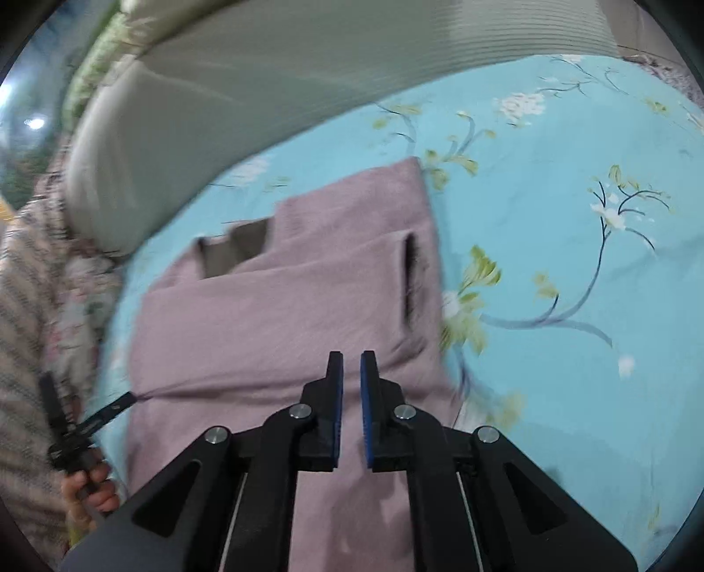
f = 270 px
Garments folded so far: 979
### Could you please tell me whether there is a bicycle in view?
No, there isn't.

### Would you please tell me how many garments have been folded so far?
So far, 979 garments have been folded.

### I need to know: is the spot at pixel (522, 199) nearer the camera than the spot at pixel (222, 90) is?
yep

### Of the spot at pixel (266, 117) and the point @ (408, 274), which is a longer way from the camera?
the spot at pixel (266, 117)

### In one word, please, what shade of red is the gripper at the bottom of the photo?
Black

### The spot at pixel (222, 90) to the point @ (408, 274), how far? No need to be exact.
383 mm

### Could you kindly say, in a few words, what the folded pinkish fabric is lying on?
A floral-patterned sheet

